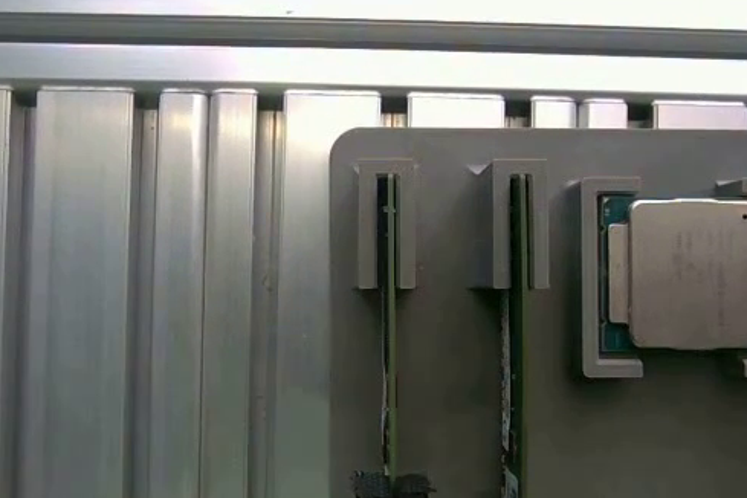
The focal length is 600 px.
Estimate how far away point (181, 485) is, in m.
0.190
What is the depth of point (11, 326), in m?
0.191
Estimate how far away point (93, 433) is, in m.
0.190
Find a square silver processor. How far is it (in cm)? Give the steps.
Position in the image: (694, 249)
Opposite edges: (695, 200), (695, 349)
Span in the image = 349 − 200 = 149 px
True span ≈ 4.2 cm
Distance from the camera = focal length × true span ÷ span in the image = 600 × 4.2 ÷ 149 = 16.9 cm
